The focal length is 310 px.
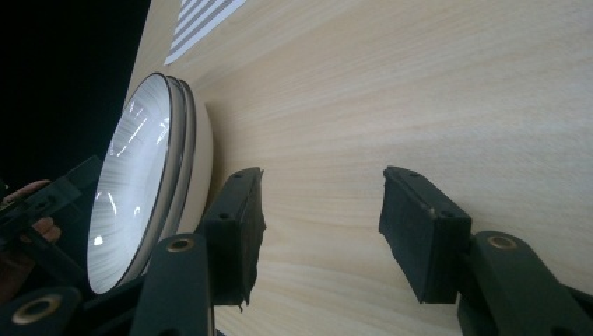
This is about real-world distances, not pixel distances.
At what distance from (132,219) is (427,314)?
281 millimetres

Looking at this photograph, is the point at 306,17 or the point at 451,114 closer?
the point at 451,114

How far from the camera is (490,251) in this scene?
0.06m

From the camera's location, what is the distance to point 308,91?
182mm

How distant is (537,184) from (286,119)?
0.437 feet

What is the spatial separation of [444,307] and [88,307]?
0.10 m

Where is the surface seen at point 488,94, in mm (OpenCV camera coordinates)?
(69, -26, 108)

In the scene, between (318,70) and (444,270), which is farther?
(318,70)

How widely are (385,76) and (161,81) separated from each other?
0.20 metres

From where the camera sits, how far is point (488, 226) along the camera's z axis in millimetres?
99

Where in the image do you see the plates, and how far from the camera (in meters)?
(140,168), 0.313 meters

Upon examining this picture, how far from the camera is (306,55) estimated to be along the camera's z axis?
19.0 centimetres

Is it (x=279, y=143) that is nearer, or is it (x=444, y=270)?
(x=444, y=270)

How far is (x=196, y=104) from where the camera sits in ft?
0.73

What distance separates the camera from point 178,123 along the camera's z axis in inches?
8.09

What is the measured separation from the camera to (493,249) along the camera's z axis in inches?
2.45

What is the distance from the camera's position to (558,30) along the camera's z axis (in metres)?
0.10

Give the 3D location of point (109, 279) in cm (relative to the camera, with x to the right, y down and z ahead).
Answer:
(-15.2, 9.1, 24.7)
